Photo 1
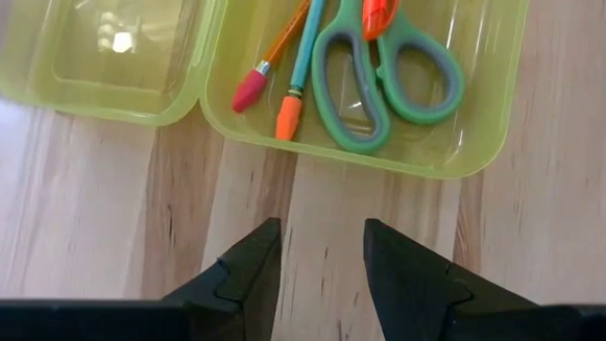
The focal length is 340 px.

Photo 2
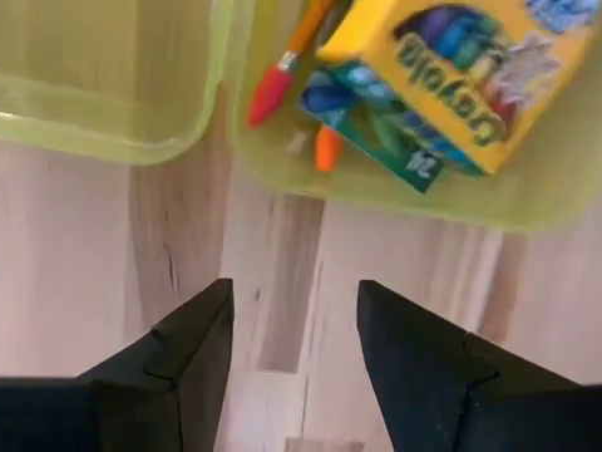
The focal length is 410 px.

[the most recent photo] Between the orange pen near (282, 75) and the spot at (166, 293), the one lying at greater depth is the spot at (166, 293).
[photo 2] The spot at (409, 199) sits 19.1 centimeters from the camera.
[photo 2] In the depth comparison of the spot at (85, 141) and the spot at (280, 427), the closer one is the spot at (85, 141).
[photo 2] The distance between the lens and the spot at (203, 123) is 17.1 centimeters.
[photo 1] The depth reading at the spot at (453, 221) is 17.5 centimeters.
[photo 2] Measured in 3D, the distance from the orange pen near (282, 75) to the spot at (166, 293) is 11.2 centimeters.
